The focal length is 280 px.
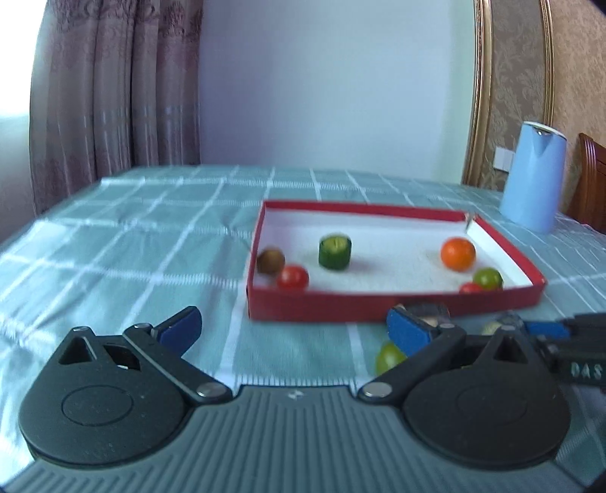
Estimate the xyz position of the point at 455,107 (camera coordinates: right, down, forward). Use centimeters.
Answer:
(66.9, -55.3, 95.1)

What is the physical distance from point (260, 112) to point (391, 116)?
0.579 meters

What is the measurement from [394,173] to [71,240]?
1.167m

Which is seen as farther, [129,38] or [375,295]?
[129,38]

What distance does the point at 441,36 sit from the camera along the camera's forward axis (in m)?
0.829

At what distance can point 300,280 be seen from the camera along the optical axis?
0.774 ft

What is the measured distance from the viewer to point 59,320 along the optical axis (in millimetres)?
175

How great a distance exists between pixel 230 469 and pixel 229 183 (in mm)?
534

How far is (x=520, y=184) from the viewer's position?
46.6 centimetres

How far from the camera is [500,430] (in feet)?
0.121

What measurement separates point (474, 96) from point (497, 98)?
0.108 m

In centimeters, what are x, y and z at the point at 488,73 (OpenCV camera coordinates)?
(74.8, -64.3, 75.6)

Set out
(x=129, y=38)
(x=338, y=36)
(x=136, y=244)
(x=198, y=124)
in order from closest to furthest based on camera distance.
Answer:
(x=136, y=244)
(x=129, y=38)
(x=338, y=36)
(x=198, y=124)

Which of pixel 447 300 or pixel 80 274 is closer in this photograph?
pixel 447 300

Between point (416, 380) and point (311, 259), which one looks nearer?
point (416, 380)

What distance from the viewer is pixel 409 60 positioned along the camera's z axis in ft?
3.038

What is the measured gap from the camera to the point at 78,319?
18.2 centimetres

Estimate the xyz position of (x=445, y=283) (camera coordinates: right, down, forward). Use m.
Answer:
(0.162, 0.047, 0.272)

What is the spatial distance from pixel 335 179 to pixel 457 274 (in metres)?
0.384

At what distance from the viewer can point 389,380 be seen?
0.064 m

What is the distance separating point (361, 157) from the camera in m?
1.162

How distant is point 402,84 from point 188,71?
974mm

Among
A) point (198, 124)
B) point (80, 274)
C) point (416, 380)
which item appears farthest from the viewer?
point (198, 124)
